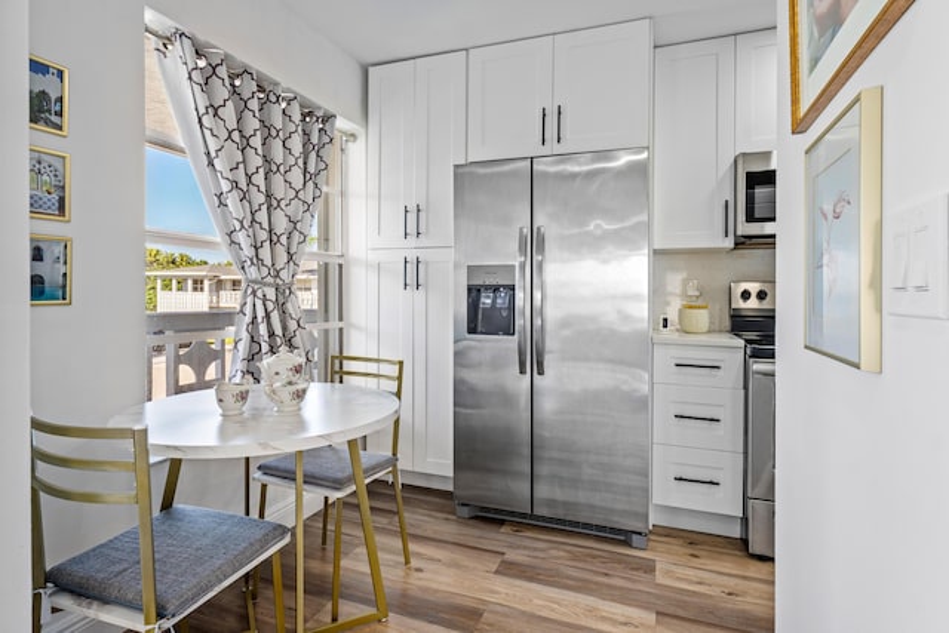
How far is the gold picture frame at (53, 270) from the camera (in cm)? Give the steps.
Opposite edges: (51, 235), (51, 305)
True size: about 21.7 cm
Apparent size = 305 - 235 = 70 px
Focal length: about 520 px
Depth = focal length * true size / apparent size = 520 * 21.7 / 70 = 161.2 cm
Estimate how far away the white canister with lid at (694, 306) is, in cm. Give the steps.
Opposite edges: (694, 279), (694, 334)
True size: about 31.3 cm
Apparent size = 334 - 279 = 55 px
Depth = focal length * true size / apparent size = 520 * 31.3 / 55 = 295.9 cm
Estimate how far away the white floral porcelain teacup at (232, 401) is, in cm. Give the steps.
Opposite edges: (214, 394), (249, 394)
True size: about 11.3 cm
Apparent size = 249 - 214 = 35 px
Depth = focal length * true size / apparent size = 520 * 11.3 / 35 = 167.9 cm
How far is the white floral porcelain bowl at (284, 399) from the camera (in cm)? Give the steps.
Opposite edges: (265, 391), (309, 386)
True size: about 15.2 cm
Apparent size = sqrt((309 - 265)^2 + (391 - 386)^2) = 44 px
Depth = focal length * true size / apparent size = 520 * 15.2 / 44 = 179.6 cm
